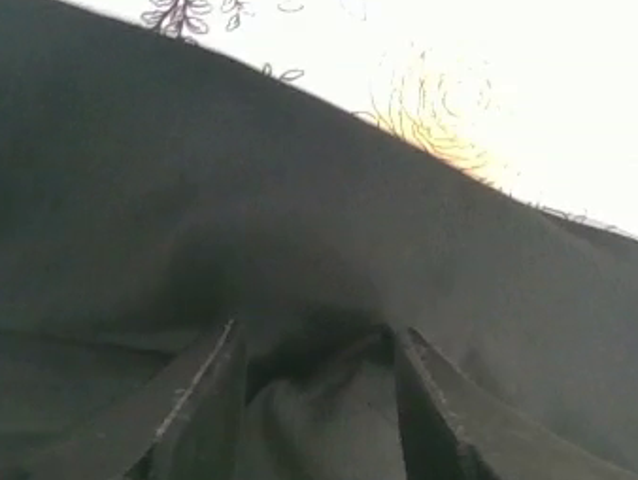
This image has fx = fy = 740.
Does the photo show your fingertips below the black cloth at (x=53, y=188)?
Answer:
Yes.
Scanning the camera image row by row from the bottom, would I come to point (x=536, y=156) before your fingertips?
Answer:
No.
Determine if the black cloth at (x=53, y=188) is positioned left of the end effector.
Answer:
Yes.
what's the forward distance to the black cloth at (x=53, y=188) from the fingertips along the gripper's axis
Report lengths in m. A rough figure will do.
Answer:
0.02 m.
